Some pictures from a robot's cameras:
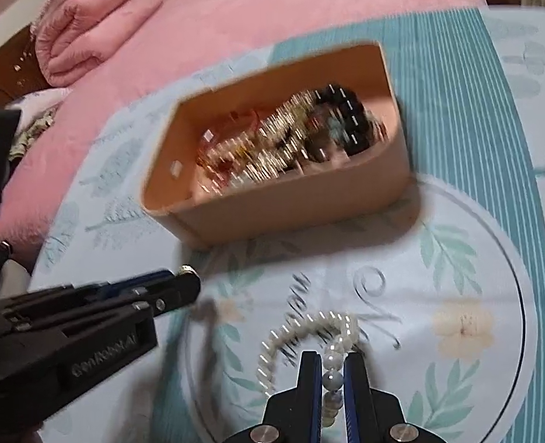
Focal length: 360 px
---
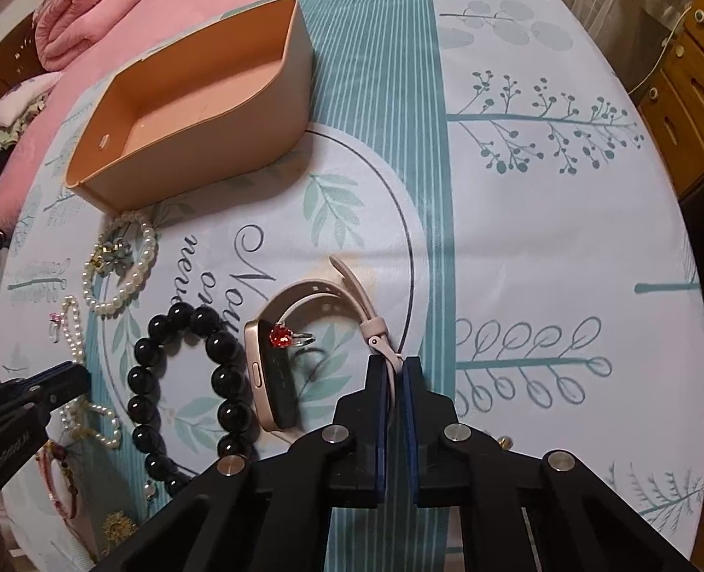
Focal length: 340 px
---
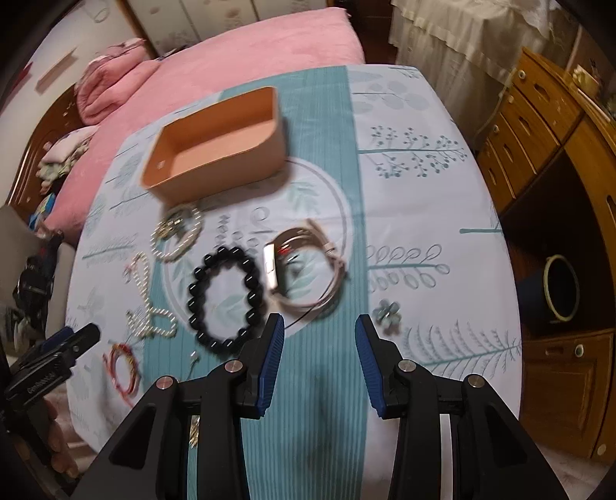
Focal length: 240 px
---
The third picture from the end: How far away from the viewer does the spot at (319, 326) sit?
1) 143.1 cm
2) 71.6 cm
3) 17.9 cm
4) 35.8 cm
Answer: 3
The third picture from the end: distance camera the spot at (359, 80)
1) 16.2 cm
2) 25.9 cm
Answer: 2
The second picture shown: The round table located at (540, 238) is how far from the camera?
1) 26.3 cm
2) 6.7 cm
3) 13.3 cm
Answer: 3
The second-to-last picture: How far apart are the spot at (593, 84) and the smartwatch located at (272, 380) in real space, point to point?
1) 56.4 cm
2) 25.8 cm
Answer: 2
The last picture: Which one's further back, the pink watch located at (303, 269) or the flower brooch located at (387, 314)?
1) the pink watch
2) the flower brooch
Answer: 1
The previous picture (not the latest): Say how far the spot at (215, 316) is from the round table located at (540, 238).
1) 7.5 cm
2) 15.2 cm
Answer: 2
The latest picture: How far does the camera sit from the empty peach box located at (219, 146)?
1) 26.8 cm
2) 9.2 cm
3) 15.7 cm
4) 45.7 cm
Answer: 1
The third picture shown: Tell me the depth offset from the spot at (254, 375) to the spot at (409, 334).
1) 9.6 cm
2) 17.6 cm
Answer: 1
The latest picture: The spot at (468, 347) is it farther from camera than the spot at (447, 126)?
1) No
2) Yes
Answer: 1
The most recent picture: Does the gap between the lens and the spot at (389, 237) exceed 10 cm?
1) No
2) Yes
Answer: 2
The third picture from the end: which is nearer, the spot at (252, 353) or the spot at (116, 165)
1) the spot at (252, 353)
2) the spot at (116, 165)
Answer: 1
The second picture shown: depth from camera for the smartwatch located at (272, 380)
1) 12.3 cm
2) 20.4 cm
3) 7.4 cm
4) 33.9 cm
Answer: 1
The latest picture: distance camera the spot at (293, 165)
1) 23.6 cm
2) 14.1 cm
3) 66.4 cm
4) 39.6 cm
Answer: 1
